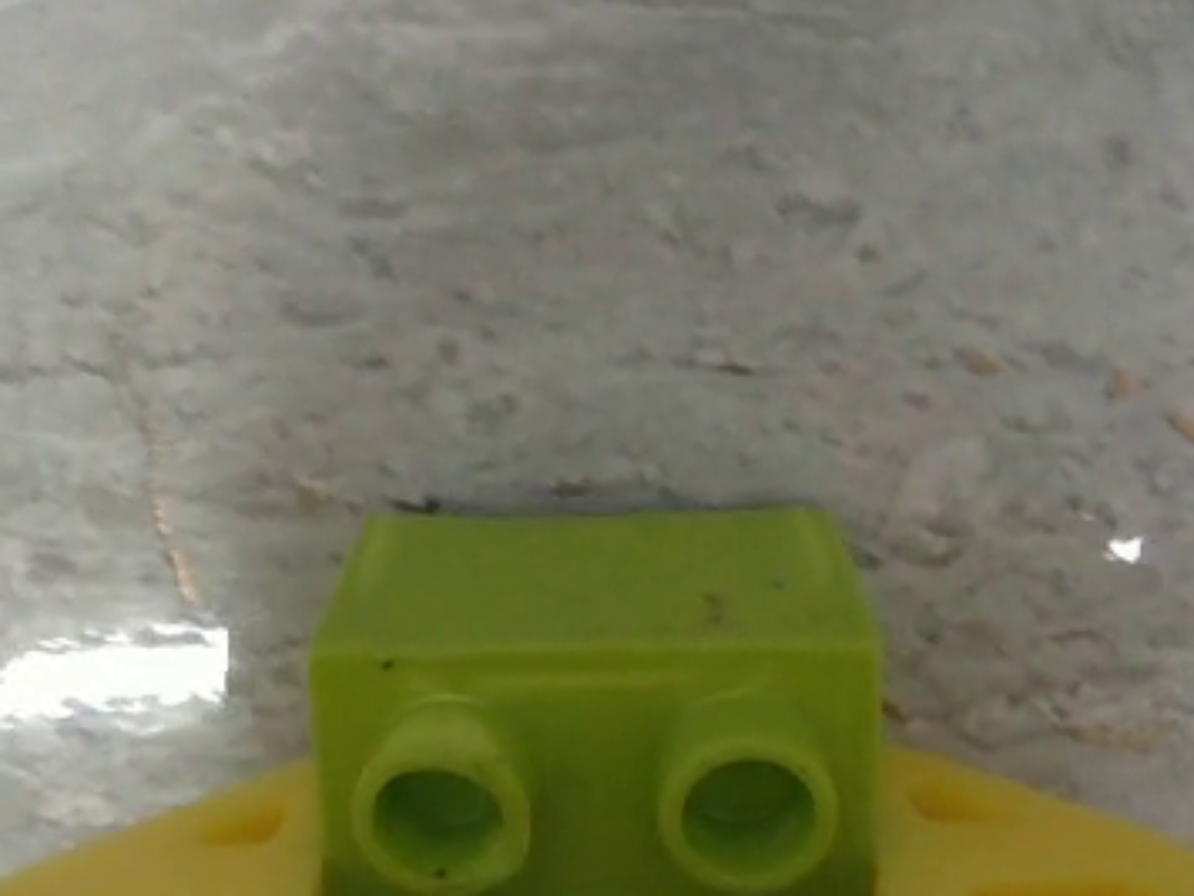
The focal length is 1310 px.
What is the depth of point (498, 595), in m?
0.079
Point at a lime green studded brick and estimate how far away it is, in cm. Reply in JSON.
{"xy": [602, 726], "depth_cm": 7.2}
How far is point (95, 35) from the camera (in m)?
0.086
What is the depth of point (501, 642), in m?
0.073
